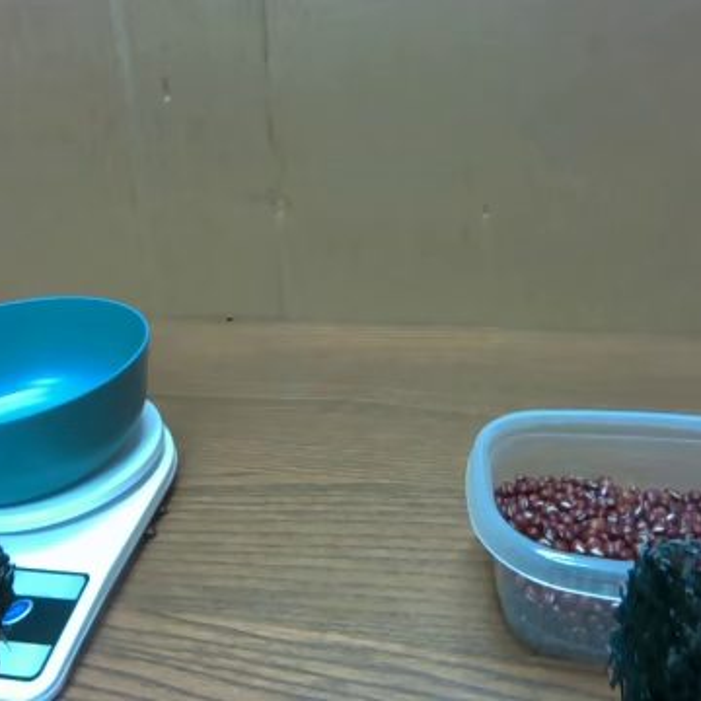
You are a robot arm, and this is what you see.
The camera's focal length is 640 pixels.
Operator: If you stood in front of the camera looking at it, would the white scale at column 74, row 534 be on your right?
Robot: Yes.
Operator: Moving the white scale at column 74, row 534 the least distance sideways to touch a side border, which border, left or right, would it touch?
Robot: Left.
